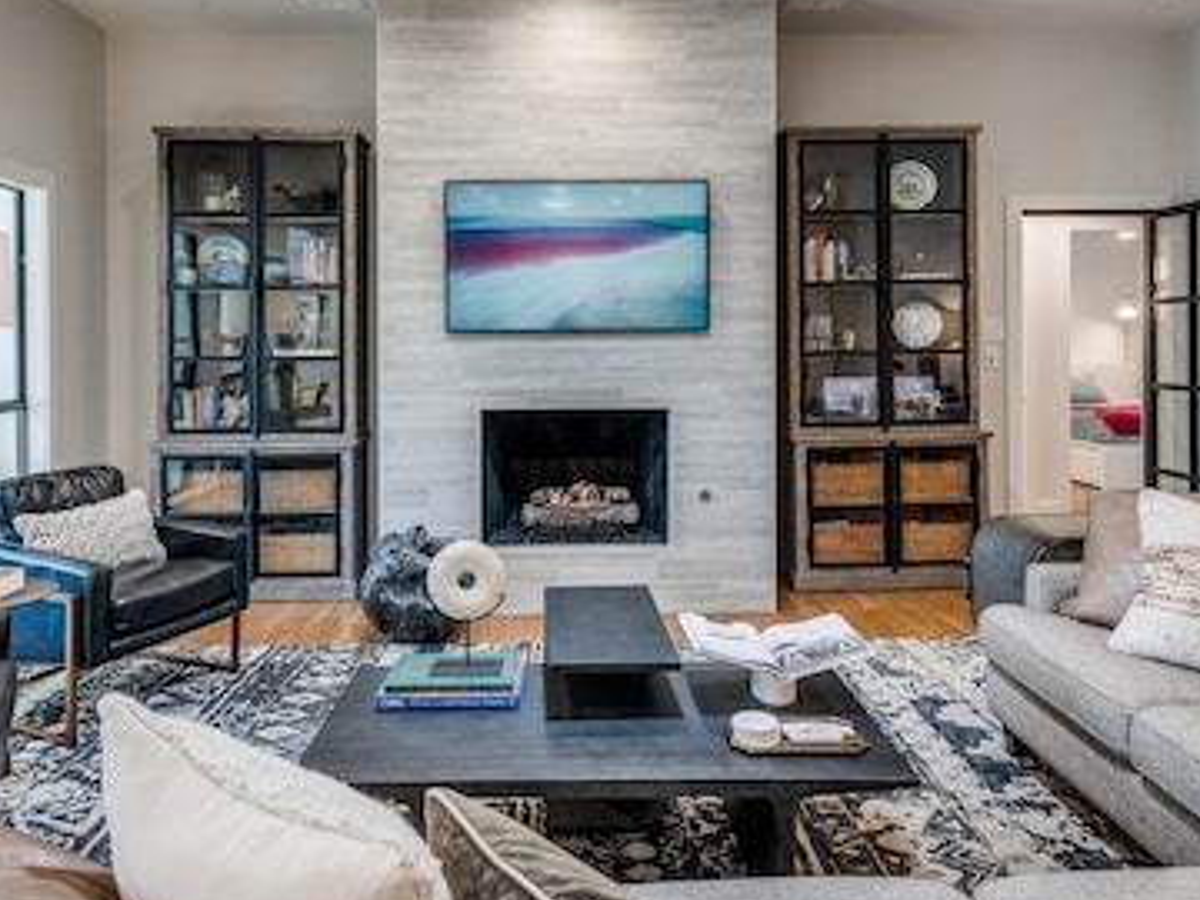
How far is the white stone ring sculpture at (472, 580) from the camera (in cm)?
239.6
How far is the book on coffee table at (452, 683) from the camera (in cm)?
224.0
